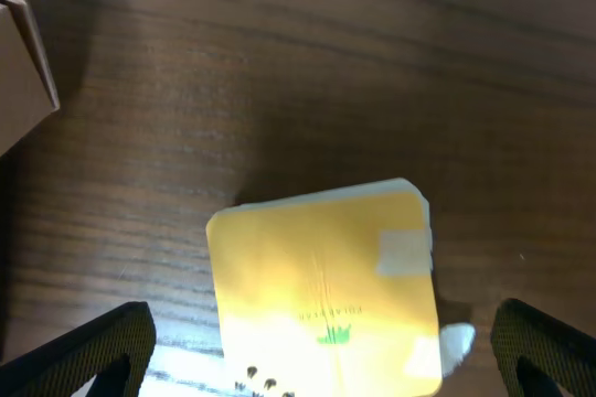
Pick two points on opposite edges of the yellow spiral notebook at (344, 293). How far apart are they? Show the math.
Real size ≈ 7.7 cm
Opposite edges: (217, 306), (430, 285)
Size in the image = √((430 − 217)² + (306 − 285)²) = 214 px
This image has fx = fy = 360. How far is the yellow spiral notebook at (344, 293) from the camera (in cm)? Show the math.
Distance from the camera = focal length × real size ÷ size in the image = 360 × 7.7 ÷ 214 = 13.0 cm
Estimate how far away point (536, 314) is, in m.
0.080
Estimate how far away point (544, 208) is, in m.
0.154
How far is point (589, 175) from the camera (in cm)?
15.5
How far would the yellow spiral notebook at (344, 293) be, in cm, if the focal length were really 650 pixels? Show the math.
Distance from the camera = focal length × real size ÷ size in the image = 650 × 7.7 ÷ 214 = 23.4 cm
